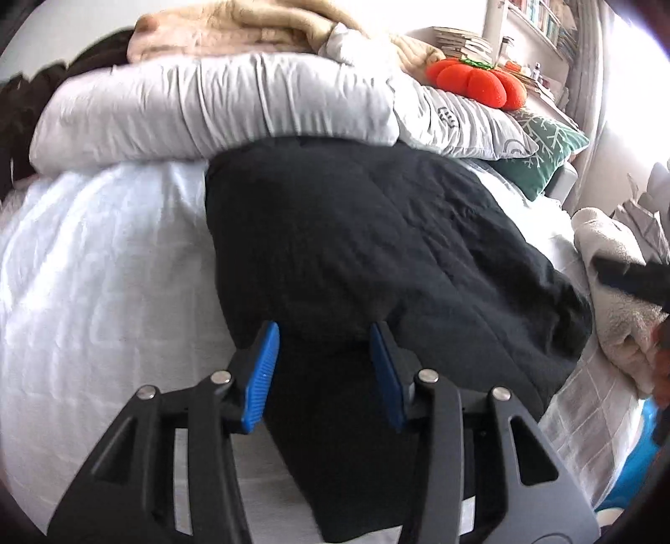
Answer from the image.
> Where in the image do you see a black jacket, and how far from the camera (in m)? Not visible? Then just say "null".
x=377, y=250, 0.168 meters
